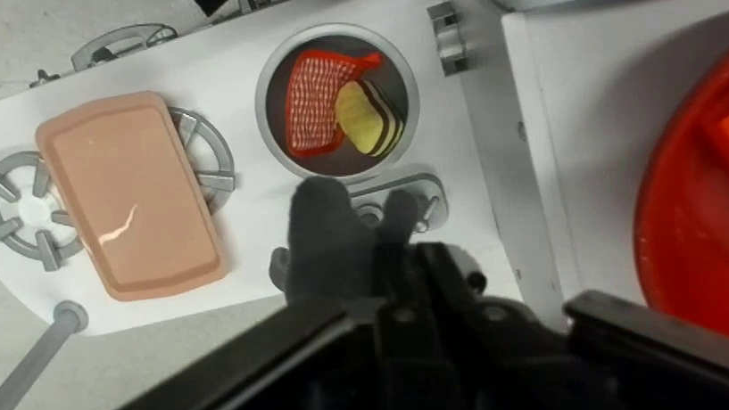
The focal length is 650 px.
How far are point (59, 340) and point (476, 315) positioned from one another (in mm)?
718

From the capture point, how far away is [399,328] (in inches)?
4.89

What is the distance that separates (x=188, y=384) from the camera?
103 millimetres

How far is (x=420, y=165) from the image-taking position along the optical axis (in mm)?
670

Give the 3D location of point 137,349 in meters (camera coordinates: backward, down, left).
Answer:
(-1.338, 0.307, 0.479)

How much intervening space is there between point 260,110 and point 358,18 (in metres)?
0.131

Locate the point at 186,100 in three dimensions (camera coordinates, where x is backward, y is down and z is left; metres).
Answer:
(-0.661, -0.108, 0.183)

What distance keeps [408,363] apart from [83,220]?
2.197 ft

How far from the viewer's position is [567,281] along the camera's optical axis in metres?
0.292

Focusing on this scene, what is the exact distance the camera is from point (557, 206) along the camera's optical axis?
11.03 inches

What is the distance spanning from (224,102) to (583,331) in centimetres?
57.9

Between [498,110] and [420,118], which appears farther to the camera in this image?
[420,118]

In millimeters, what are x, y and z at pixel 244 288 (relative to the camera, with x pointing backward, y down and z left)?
(-735, 95, 137)

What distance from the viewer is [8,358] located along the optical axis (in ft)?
4.595

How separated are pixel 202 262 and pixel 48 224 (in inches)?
7.35

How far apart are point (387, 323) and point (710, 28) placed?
0.647 ft

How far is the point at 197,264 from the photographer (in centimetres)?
71.0

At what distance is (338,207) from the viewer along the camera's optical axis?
0.610 ft

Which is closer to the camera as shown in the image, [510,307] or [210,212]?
[510,307]

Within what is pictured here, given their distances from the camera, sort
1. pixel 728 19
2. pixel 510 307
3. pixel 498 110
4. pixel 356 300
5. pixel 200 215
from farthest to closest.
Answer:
pixel 200 215 → pixel 498 110 → pixel 728 19 → pixel 356 300 → pixel 510 307

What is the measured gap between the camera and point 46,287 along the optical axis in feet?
2.475

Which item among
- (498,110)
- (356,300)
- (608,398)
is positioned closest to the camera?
(608,398)
